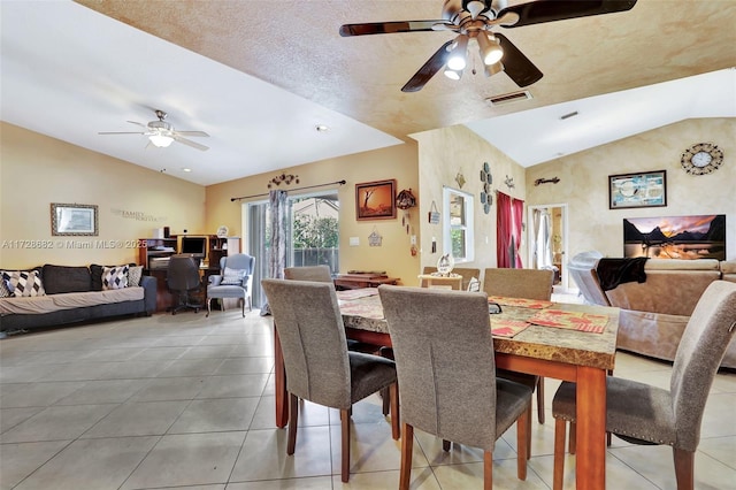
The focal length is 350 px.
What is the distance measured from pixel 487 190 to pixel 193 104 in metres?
4.33

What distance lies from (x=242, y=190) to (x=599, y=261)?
5513mm

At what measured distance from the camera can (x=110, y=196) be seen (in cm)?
575

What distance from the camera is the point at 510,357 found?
1370mm

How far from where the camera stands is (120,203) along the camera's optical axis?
19.2 ft

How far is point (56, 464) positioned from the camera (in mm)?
1822

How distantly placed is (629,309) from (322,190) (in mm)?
3887

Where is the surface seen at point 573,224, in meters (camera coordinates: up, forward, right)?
(0.43, 7.40, 4.36)

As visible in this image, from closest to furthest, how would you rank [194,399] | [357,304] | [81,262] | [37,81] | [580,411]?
[580,411]
[357,304]
[194,399]
[37,81]
[81,262]

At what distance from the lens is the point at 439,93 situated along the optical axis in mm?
2668

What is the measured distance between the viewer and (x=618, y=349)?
354 centimetres

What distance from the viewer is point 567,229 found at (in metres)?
7.48

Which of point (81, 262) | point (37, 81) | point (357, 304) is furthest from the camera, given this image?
point (81, 262)

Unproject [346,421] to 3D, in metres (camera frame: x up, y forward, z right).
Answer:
(-0.83, 1.63, -0.10)

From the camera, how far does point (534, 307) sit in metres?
1.94

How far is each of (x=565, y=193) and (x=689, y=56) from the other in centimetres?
585

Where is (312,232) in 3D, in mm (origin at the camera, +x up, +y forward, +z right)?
(210, 6055, -968)

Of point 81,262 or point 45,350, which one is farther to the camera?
point 81,262

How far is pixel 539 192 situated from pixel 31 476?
27.9ft

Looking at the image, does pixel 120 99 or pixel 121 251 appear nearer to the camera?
pixel 120 99

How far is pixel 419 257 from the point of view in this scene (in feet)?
13.2

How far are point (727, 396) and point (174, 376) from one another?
13.9 ft

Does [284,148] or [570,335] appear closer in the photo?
[570,335]
